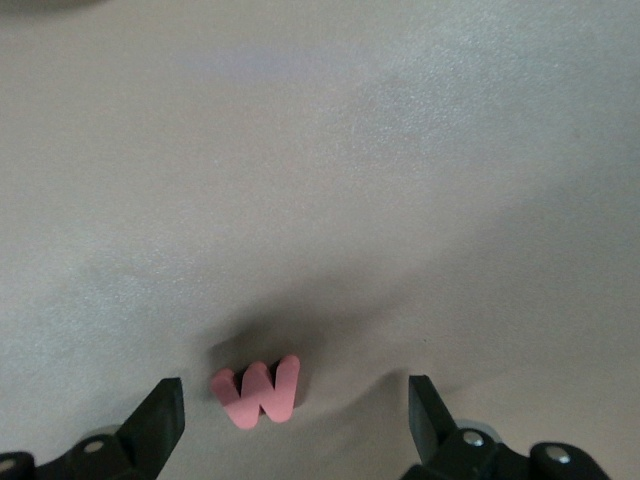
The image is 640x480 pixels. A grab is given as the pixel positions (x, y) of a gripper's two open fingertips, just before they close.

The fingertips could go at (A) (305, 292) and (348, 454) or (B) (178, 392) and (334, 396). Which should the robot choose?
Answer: B

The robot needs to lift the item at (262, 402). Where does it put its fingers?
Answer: [[198, 403], [327, 379]]

